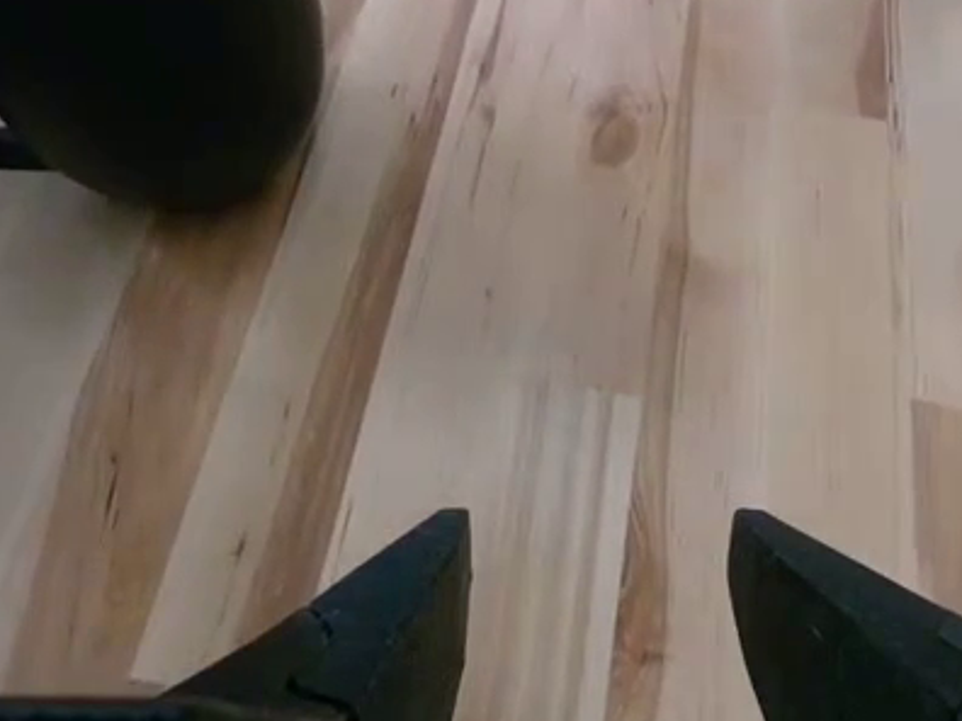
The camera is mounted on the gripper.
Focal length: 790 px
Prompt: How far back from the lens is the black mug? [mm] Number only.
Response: 207

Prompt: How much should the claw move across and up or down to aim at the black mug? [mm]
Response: left by 116 and up by 71

